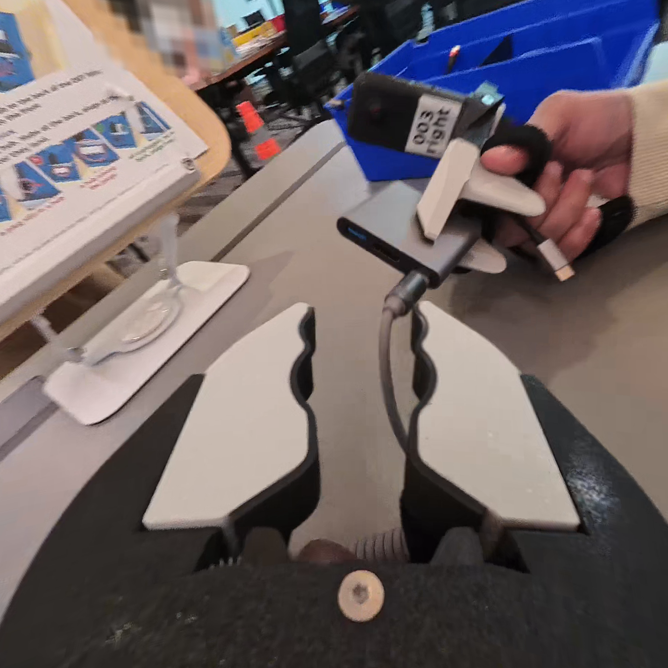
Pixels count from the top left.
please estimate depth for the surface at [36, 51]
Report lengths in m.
0.330

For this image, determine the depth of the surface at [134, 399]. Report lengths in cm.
36.9

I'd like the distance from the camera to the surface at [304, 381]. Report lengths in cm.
10.1

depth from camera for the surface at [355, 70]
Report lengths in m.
3.454

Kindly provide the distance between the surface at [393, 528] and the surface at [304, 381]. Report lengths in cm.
13.0

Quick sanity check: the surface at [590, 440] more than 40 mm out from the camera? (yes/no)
Yes.

